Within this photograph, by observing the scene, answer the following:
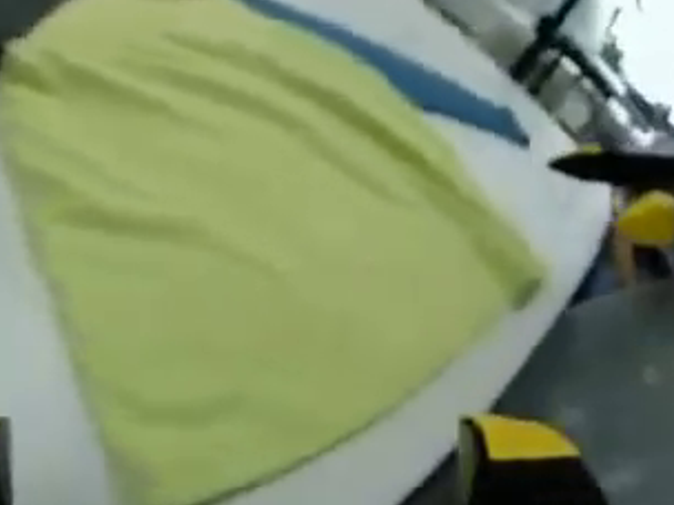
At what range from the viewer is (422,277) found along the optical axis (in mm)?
289

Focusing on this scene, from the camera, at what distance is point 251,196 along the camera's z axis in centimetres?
25.1

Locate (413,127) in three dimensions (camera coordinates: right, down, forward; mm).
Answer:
(68, -104, 390)

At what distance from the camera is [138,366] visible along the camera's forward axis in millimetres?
161

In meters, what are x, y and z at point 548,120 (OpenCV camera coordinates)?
(0.404, -0.231, 0.791)

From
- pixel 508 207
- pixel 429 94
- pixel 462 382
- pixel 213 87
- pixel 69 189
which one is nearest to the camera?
pixel 69 189

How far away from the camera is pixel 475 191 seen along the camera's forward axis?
0.38m

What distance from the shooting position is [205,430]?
0.16 meters

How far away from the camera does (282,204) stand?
262 millimetres

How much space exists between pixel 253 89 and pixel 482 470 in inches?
11.38

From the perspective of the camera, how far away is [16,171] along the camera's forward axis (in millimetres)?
176

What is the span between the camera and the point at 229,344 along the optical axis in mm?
189

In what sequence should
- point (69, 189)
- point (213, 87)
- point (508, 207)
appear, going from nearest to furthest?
point (69, 189), point (213, 87), point (508, 207)

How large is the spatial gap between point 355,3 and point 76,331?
0.62 metres

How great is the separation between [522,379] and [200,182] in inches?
9.47

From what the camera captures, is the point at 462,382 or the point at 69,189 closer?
the point at 69,189

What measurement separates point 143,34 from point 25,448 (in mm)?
285

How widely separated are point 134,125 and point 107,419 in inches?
6.40

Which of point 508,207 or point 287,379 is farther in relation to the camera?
point 508,207

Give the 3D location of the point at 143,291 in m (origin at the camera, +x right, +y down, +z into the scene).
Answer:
(-0.078, 0.016, 0.180)

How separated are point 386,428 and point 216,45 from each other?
11.44 inches

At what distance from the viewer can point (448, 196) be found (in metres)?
0.36
